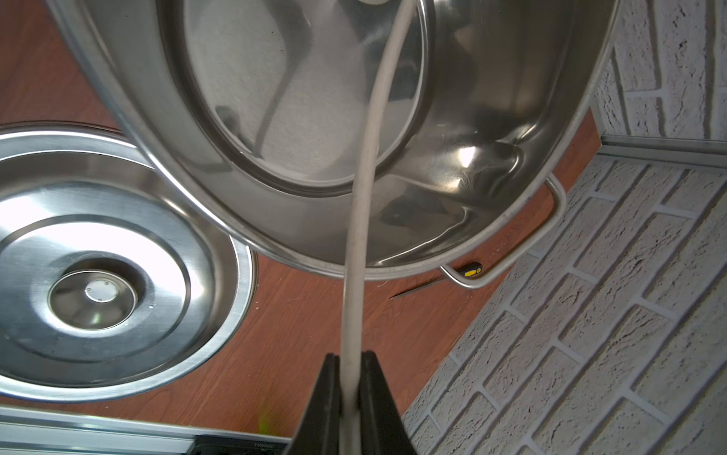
Judging from the image, how far is the point at (x=588, y=133) from the point at (x=420, y=358)? Use millimeters.

478 mm

does the camera sit more than 300 mm from the point at (x=522, y=115)
(Y/N)

N

Would the point at (x=66, y=416) be more than 100 mm from the camera in this shot? (Y/N)

Y

Judging from the image, how far is the point at (x=522, y=115) from the point at (x=446, y=190)? Use millimeters.

73 mm

